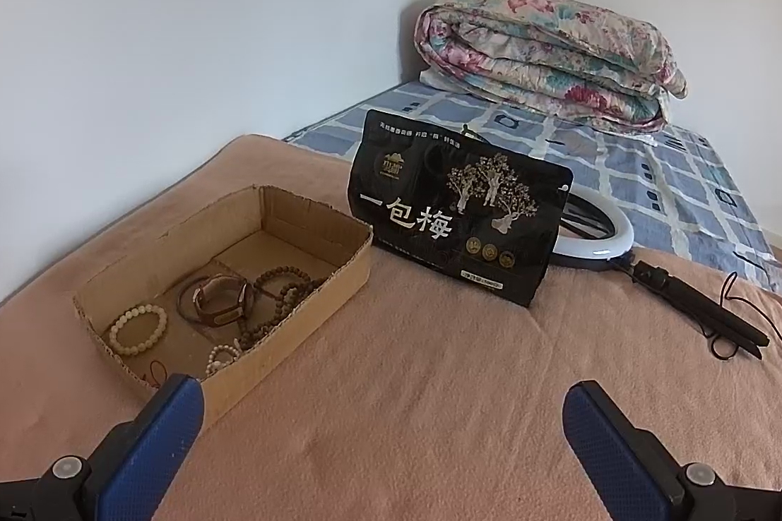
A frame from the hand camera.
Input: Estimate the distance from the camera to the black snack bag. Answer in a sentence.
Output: The depth of the black snack bag is 45.0cm.
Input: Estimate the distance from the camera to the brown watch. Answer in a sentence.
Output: The depth of the brown watch is 40.8cm.
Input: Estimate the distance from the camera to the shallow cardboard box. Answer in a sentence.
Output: The depth of the shallow cardboard box is 34.4cm.
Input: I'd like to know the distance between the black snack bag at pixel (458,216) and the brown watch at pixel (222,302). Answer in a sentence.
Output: The black snack bag and the brown watch sit about 25.5cm from each other.
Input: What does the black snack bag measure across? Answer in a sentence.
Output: The physical width of the black snack bag comes out to 14.9cm.
